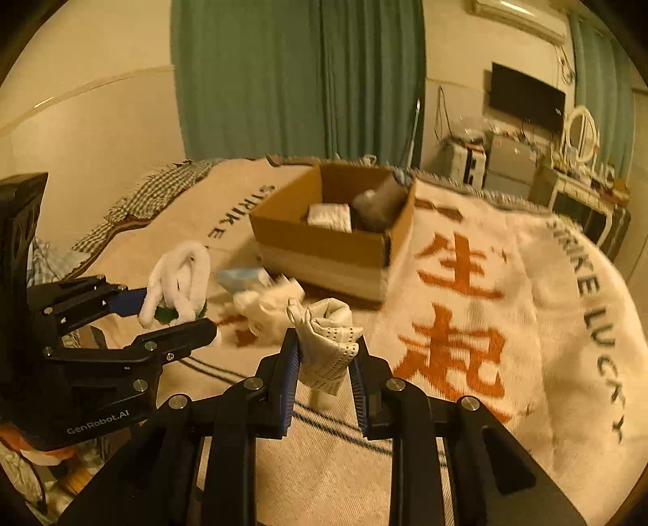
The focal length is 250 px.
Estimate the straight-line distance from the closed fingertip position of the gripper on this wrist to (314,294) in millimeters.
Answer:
200

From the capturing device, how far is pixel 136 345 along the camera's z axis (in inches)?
3.72

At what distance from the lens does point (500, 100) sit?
49.66 inches

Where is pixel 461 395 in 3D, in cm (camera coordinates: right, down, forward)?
(13.9, 12.5, 20.1)

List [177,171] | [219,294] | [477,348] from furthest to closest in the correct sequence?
1. [177,171]
2. [219,294]
3. [477,348]

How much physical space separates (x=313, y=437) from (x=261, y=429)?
0.142 m

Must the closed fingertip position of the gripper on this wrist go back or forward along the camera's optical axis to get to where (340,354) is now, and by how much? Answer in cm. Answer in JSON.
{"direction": "back", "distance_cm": 3.2}

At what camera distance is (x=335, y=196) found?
468 mm

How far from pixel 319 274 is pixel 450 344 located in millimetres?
180

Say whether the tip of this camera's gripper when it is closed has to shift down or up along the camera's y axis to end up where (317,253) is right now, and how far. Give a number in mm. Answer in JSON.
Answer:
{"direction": "up", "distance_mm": 57}

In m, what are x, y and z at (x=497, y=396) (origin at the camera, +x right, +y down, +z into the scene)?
(0.191, 0.137, 0.198)

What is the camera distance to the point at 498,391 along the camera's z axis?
203 millimetres

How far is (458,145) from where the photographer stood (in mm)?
1418

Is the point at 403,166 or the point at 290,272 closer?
the point at 290,272

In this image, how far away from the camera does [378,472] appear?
15.4 centimetres

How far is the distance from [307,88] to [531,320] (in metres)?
2.135

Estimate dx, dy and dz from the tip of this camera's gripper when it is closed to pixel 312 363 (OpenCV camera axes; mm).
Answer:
(-6, 5, -21)

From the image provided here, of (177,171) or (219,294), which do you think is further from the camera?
(177,171)

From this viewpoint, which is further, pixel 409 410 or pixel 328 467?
pixel 328 467

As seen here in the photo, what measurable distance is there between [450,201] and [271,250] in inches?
17.20

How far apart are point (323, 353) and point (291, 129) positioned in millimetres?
1910

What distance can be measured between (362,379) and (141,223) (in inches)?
27.69

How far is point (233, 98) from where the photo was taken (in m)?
1.055

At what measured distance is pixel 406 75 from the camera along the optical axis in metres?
1.559

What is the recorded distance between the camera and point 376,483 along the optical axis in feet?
0.481

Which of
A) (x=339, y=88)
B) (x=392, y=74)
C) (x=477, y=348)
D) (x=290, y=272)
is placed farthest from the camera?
(x=339, y=88)

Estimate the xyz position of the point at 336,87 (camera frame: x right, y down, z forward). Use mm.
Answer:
(121, -1673, 1813)
